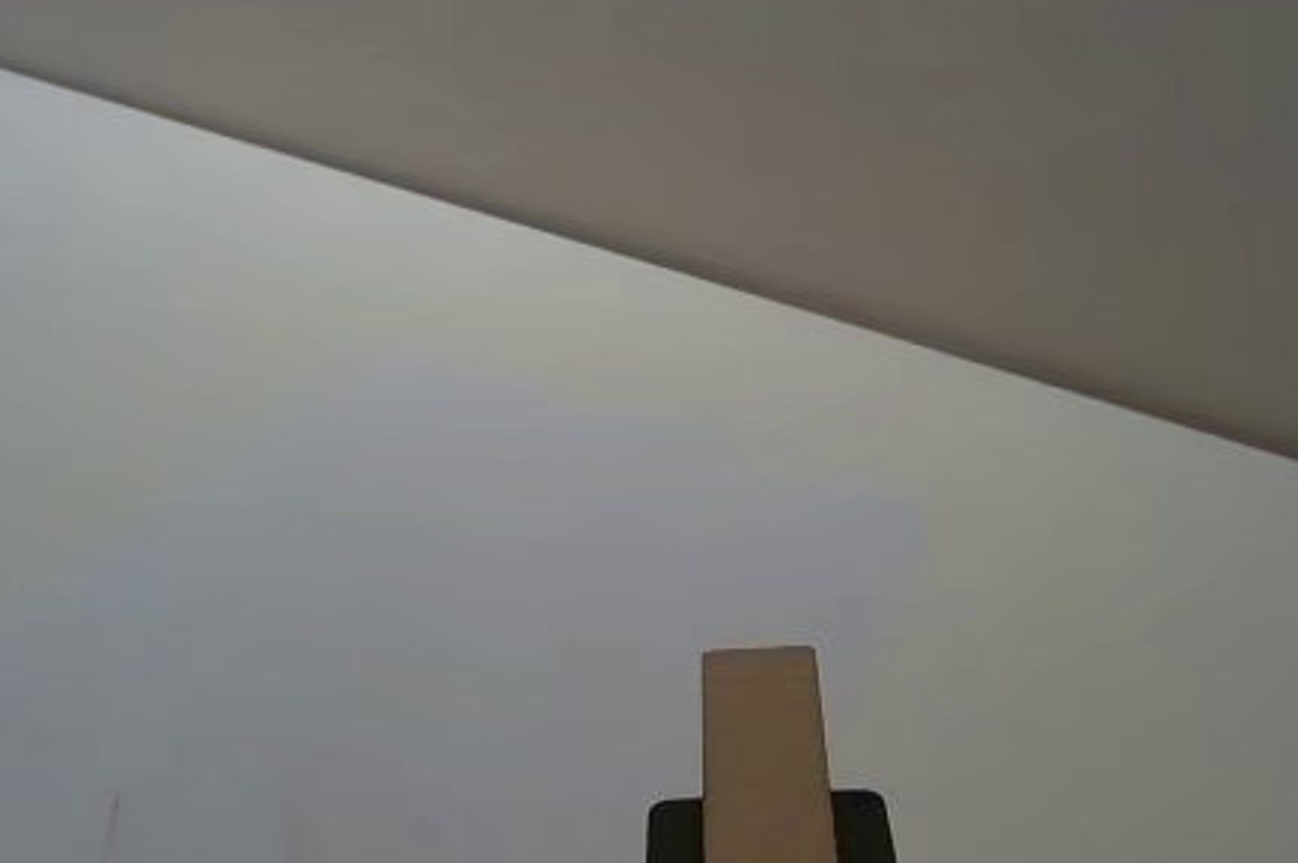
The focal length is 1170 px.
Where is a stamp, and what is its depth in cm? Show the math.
Location: (769, 813)
Endpoints: (701, 837), (834, 829)
Apparent span = √((834 − 701)² + (837 − 829)²) = 133 px
Physical span ≈ 1.8 cm
Distance = focal length × physical span / apparent span = 1170 × 1.8 / 133 = 15.8 cm
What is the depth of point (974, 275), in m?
0.489
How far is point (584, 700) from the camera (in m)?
0.304
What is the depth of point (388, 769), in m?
0.280
